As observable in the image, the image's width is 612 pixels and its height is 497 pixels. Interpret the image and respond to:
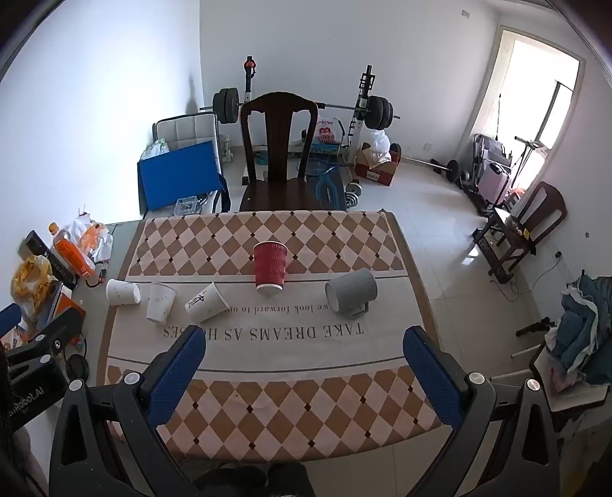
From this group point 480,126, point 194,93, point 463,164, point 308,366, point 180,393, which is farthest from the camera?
point 463,164

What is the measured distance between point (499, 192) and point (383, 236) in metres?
2.388

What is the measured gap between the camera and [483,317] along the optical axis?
1353mm

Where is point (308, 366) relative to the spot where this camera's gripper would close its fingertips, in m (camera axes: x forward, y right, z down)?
(0.357, 0.011, 0.199)

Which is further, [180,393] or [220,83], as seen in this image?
[220,83]

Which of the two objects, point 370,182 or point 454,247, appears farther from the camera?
point 370,182

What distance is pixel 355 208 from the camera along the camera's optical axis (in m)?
1.891

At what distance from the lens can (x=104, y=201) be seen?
73.5 centimetres

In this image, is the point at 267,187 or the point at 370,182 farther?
the point at 370,182

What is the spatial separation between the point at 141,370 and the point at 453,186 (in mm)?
3204

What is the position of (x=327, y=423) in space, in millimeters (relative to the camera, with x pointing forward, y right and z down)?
(409, 51, 345)

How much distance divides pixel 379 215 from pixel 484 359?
1.346 m

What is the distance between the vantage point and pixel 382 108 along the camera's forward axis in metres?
1.607

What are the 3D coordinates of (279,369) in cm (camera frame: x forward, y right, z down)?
(47.6, -5.4, 24.0)

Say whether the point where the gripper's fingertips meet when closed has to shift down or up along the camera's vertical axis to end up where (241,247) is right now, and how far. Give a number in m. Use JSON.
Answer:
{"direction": "up", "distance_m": 0.073}

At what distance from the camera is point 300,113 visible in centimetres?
192.4

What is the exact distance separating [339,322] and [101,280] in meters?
0.730

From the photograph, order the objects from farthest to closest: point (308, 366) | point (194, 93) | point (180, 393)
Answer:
point (194, 93) → point (308, 366) → point (180, 393)

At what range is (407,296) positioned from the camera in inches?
23.94

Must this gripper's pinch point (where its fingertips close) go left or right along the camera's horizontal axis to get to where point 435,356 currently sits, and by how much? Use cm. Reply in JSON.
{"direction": "right", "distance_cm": 5.2}

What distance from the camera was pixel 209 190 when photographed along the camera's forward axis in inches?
48.03

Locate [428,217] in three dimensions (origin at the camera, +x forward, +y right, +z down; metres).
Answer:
(1.938, 1.151, -0.392)

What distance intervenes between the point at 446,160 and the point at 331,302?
3.017 meters

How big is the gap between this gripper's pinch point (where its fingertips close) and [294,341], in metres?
0.418

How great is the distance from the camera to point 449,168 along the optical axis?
2396 millimetres

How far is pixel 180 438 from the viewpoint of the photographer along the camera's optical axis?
34.7 cm

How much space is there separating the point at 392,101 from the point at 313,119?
4.707 feet
